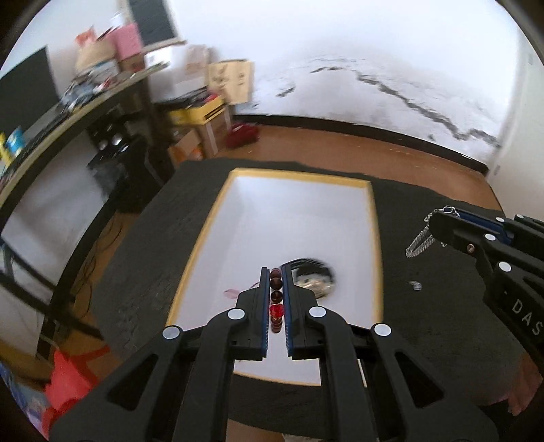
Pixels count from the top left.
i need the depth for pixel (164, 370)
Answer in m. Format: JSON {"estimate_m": 0.05}
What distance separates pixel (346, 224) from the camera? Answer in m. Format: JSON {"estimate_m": 0.40}
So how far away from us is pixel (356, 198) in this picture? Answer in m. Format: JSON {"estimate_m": 0.36}
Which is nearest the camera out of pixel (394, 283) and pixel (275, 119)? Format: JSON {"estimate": "pixel (394, 283)"}
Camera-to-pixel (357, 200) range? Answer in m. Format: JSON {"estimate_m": 0.36}
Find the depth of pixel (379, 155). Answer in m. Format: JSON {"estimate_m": 1.30}
